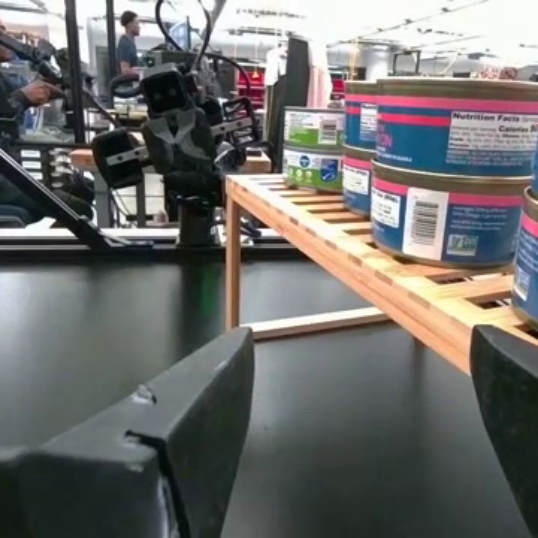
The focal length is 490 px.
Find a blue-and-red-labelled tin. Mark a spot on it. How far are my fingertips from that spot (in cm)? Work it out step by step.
Where the fingertips would meet: at (356, 352), depth ≈ 10.9 cm
Blue-and-red-labelled tin: at (456, 121), depth ≈ 21.2 cm
Ahead = object depth − fingertip depth = 21.2 − 10.9 = 10.3 cm
Right of the fingertips ≈ 5.4 cm
Down from the fingertips ≈ -8.3 cm
Straight-line distance = √(ahead² + right² + down²) = √(10.3² + 5.4² + (-8.3)²) = 14.3 cm
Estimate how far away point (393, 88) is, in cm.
22.5
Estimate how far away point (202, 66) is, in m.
0.61
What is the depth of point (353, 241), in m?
0.27
